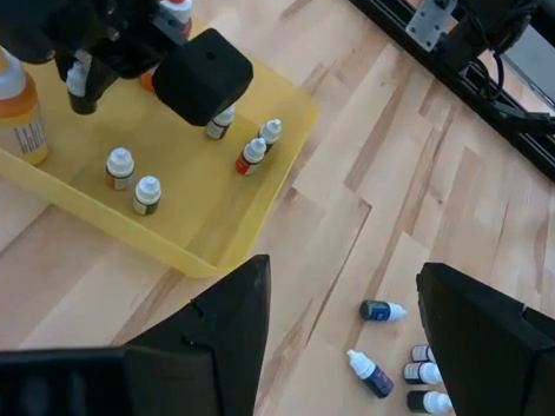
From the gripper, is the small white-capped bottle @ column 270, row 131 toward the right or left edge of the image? Left.
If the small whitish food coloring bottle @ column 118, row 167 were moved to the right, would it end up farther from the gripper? No.
